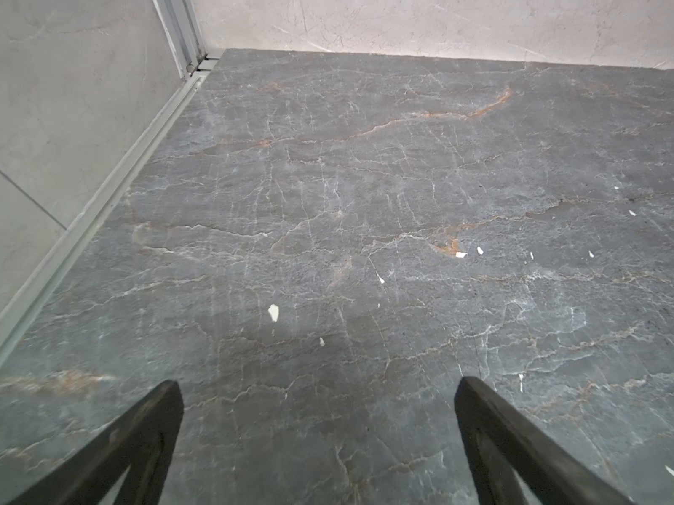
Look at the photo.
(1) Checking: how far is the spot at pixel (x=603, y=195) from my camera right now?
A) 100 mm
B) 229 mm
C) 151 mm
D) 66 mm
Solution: B
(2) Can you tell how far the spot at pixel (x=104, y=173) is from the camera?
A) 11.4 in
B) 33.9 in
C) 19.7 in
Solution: A
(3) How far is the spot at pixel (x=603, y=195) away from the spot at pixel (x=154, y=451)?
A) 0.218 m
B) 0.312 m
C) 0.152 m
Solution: B
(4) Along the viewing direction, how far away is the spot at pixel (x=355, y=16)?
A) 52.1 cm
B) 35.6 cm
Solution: B
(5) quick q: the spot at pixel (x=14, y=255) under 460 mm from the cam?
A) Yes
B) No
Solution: A
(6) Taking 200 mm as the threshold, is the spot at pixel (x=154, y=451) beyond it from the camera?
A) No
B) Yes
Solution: A
